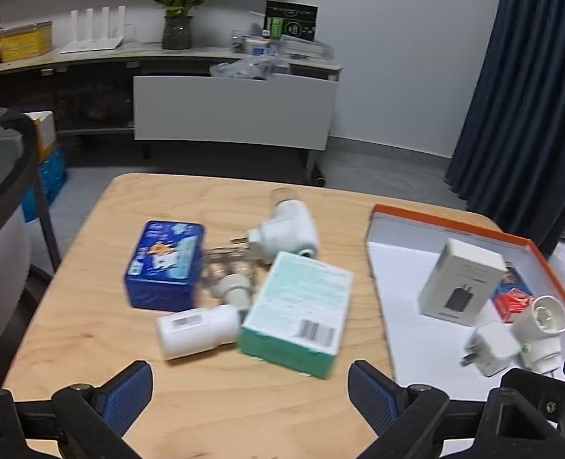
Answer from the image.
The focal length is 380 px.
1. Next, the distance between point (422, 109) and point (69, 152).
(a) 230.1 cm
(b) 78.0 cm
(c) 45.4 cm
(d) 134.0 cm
(d)
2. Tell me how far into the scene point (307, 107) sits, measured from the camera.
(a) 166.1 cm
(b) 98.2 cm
(b)
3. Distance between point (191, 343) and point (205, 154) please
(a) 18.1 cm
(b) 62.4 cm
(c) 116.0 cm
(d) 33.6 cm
(c)
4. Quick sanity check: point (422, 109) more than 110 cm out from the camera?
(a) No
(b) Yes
(b)
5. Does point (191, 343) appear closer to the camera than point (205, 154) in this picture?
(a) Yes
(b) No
(a)
